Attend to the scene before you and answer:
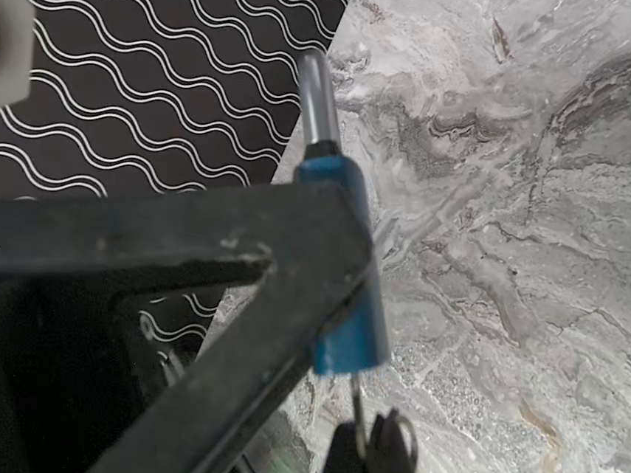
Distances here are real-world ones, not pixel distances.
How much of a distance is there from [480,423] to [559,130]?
7.51 inches

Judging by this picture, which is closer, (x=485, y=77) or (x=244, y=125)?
(x=485, y=77)

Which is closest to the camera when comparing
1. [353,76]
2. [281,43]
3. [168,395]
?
[168,395]

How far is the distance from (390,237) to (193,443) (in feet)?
1.22

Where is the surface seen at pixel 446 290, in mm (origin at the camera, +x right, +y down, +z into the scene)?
(99, 36, 370)

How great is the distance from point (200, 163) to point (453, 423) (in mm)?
452

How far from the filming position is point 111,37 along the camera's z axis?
0.57 m

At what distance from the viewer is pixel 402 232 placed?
0.43m

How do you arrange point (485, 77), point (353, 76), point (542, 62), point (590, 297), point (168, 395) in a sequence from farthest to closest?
point (353, 76) > point (485, 77) > point (542, 62) > point (590, 297) > point (168, 395)

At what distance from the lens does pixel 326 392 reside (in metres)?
0.44

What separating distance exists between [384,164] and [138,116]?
316mm

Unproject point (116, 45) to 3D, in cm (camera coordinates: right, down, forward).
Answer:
(-22.7, -20.9, 57.6)

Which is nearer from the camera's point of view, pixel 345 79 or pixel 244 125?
pixel 345 79

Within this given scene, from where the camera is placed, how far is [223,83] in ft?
2.13

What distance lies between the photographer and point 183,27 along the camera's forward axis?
1.992ft

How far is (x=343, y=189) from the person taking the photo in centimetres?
8.2

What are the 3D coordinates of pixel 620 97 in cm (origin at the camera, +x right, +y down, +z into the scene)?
(20.1, -8.5, 29.8)

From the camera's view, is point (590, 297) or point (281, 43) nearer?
point (590, 297)

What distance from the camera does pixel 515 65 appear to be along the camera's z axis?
37.6 cm

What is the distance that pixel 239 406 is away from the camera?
7.5cm

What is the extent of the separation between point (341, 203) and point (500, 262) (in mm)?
288

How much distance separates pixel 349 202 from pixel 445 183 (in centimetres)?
33.7

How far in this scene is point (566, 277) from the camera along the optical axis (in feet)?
0.98
